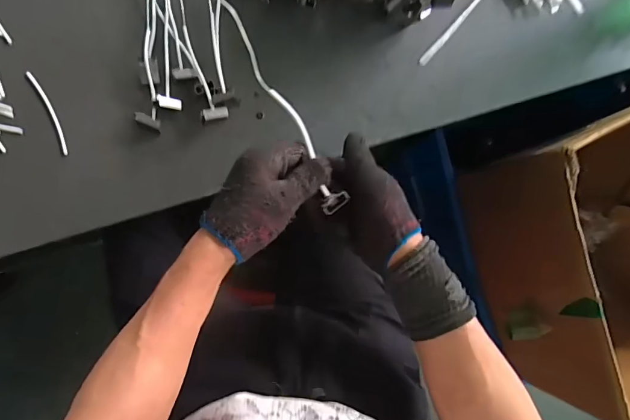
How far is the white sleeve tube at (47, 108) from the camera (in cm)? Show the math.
Endpoints: (29, 71), (67, 155)
True size ≈ 12.3 cm
Apparent size = sqrt((67 - 29)^2 + (155 - 71)^2) = 92 px
Focal length ≈ 410 px
Distance from the camera = focal length * true size / apparent size = 410 * 12.3 / 92 = 54.8 cm
